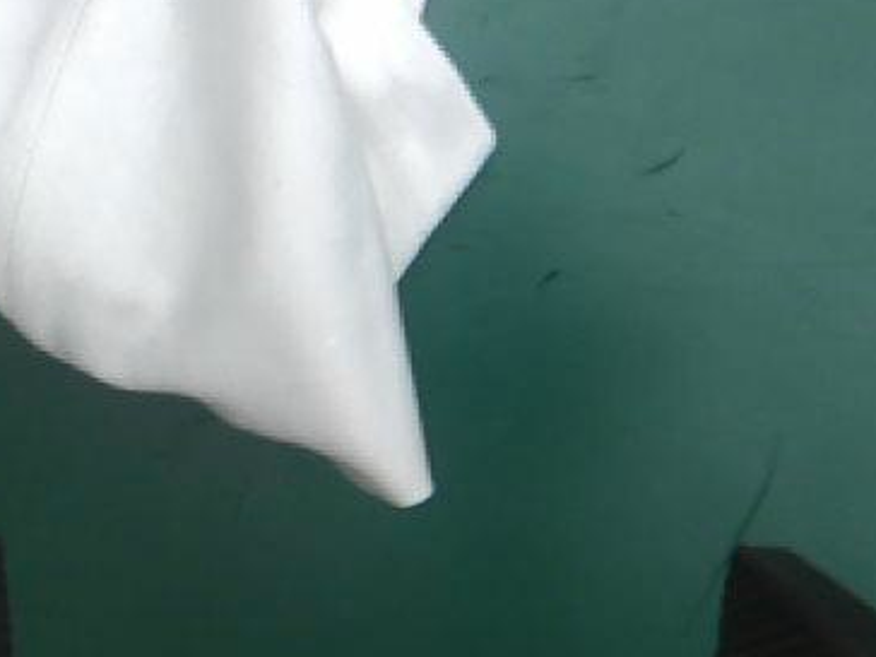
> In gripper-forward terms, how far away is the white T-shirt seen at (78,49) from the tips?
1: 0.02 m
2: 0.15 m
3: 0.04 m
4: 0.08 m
2
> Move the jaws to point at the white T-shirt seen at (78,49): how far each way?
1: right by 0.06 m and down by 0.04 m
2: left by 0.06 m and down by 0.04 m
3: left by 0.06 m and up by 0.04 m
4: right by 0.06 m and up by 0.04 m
3
